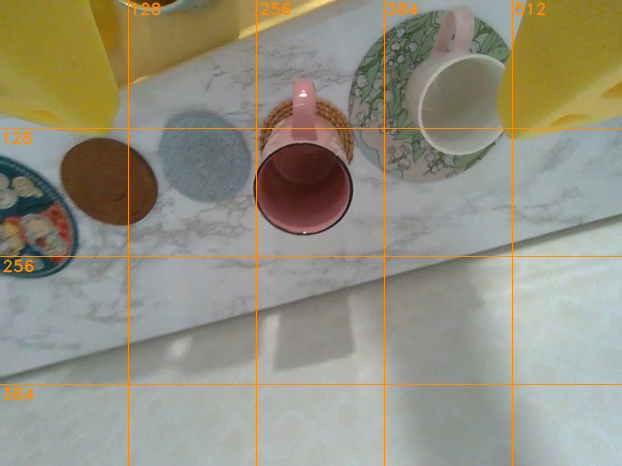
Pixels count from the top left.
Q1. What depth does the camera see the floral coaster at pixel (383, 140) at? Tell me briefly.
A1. The floral coaster at pixel (383, 140) sits about 17.1 inches away.

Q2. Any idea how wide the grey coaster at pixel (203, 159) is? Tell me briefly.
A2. Just about 4.2 inches.

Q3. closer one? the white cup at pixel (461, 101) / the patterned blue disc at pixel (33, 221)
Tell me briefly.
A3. Should be the white cup.

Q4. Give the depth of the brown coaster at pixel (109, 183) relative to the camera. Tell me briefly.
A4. I'd estimate 17.8 inches.

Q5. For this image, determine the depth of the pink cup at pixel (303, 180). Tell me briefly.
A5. Its depth is about 17.4 inches.

